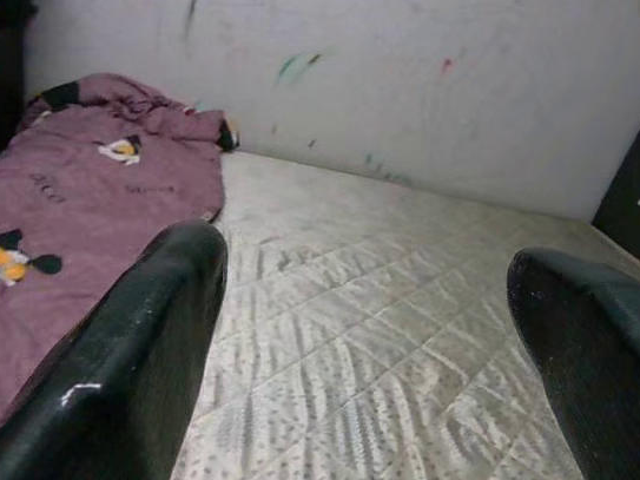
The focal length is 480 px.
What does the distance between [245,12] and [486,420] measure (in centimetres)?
107.9

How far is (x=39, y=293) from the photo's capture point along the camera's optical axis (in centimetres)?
63.7

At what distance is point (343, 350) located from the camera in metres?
0.714

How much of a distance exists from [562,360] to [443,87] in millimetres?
1384

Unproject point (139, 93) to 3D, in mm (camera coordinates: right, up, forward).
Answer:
(-457, 371, 1222)

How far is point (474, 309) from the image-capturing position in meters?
0.910

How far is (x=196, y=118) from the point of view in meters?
1.229

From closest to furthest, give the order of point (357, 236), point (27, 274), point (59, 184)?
point (27, 274), point (59, 184), point (357, 236)

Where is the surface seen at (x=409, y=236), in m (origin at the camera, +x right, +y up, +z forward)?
(0.212, 0.008, 1.126)

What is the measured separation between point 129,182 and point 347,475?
684 mm

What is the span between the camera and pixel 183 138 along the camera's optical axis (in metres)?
1.193

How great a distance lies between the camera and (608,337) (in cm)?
6.9

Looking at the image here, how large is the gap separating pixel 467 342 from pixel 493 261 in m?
0.381

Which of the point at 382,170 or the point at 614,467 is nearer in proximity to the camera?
the point at 614,467

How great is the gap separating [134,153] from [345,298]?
1.856 feet

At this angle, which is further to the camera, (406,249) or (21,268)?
(406,249)

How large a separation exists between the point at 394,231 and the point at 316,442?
0.650 m

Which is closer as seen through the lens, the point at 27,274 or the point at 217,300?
the point at 217,300

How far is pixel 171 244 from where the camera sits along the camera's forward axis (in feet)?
0.286

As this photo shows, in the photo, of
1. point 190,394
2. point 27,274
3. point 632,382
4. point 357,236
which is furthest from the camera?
point 357,236

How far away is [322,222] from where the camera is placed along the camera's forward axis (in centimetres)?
107.8

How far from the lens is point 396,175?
4.775 feet

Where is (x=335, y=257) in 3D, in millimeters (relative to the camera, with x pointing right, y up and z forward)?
(31, -35, 950)
